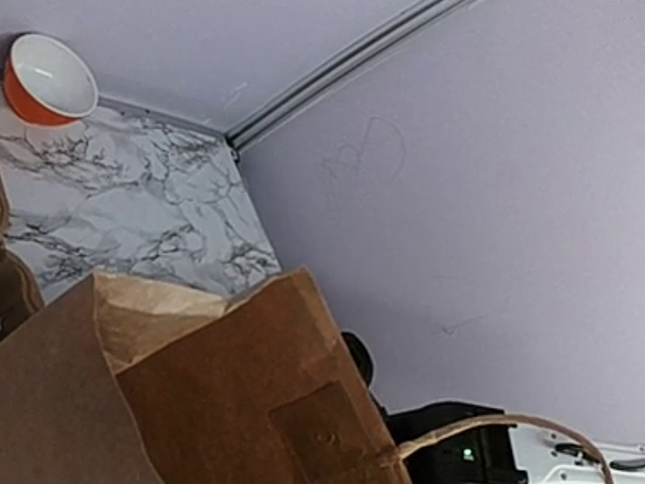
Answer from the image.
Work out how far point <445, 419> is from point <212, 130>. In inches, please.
~27.2 in.
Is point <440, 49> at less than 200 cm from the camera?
Yep.
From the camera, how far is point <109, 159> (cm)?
~67.5 cm.
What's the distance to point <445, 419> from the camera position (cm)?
~37.4 cm.
